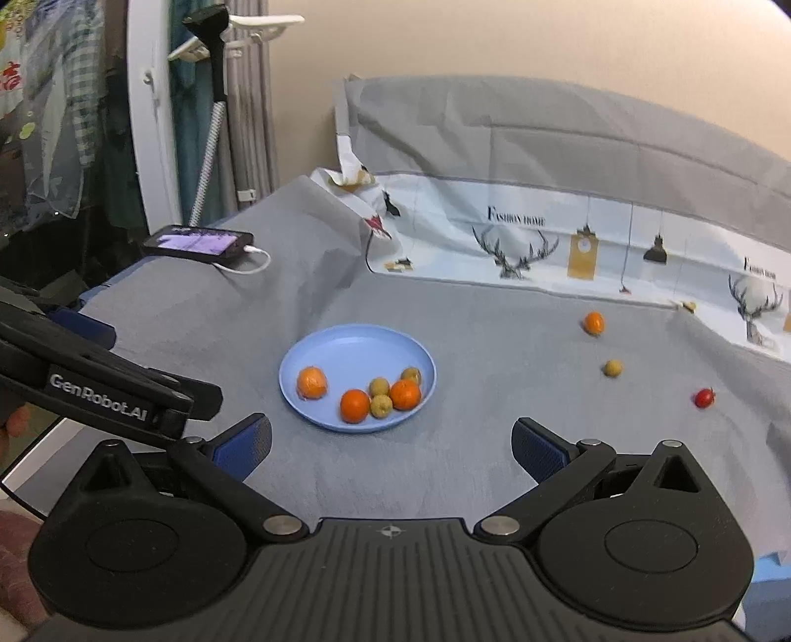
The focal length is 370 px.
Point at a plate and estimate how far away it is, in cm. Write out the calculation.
Position in the image: (355, 353)
Edges: (279, 378), (435, 378)
Size in pixels = 435 - 279 = 156 px
Real size ~ 19.8 cm
Depth = focal length * real size / size in pixels = 370 * 19.8 / 156 = 47.0 cm
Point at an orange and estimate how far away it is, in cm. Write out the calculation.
Position in the image: (355, 404)
Edges: (354, 389), (354, 423)
Size in pixels = 423 - 389 = 34 px
Real size ~ 3.9 cm
Depth = focal length * real size / size in pixels = 370 * 3.9 / 34 = 42.4 cm
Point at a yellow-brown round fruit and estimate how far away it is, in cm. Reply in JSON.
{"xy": [380, 404], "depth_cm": 41.9}
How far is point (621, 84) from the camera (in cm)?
63.9
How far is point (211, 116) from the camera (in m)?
0.748
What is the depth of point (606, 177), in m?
0.619
